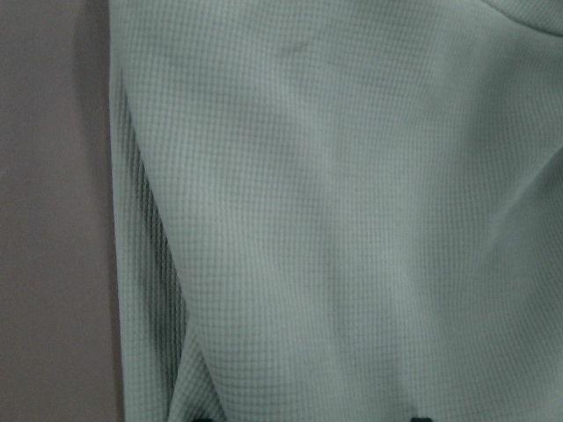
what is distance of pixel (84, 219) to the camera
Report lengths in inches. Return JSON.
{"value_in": 5.9}
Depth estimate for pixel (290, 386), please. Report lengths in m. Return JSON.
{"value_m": 0.143}
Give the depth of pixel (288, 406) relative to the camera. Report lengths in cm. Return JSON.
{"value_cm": 14.2}
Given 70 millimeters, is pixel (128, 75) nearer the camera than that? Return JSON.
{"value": false}
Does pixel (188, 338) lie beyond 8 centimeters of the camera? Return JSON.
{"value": true}
